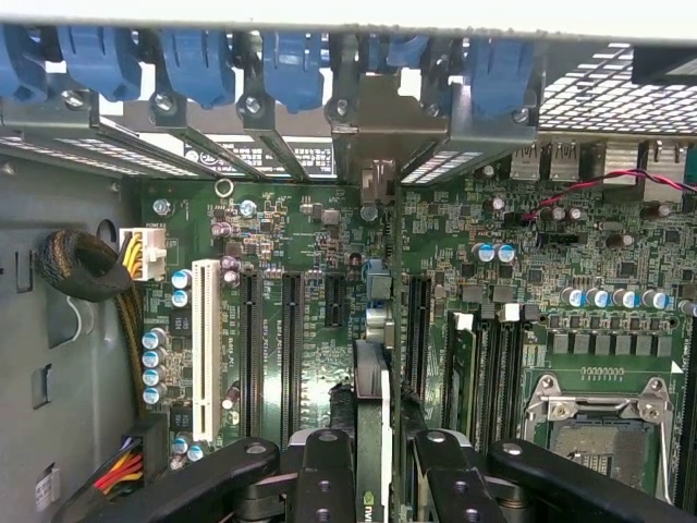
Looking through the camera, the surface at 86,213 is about 175mm away.
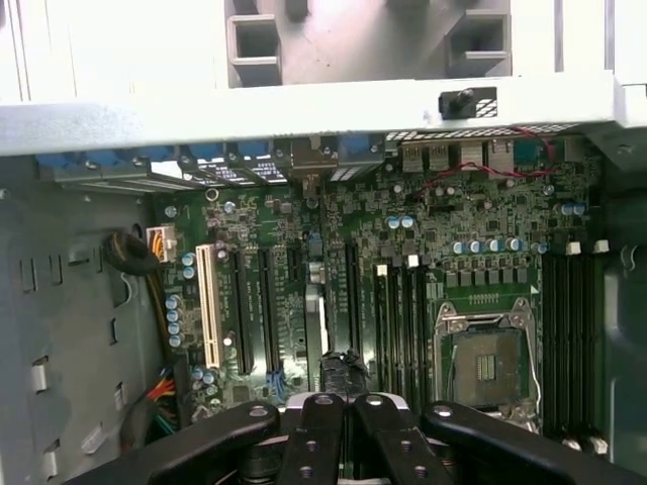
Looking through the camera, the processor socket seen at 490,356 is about 293mm away.
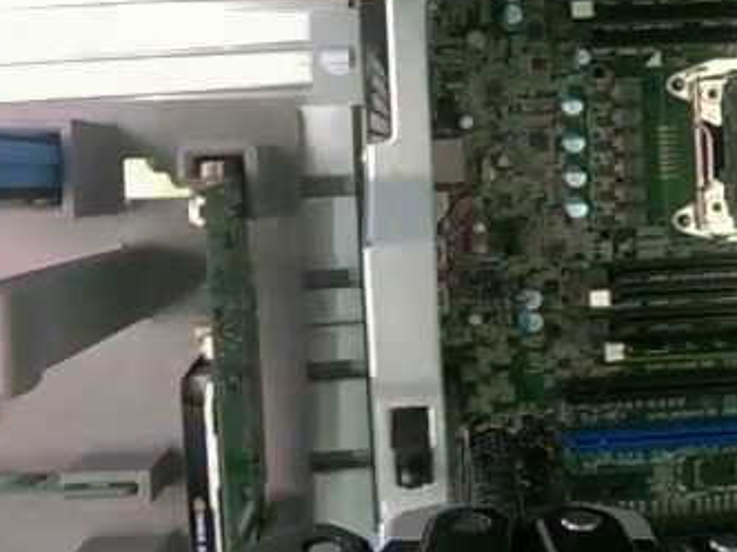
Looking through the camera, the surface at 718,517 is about 363mm away.
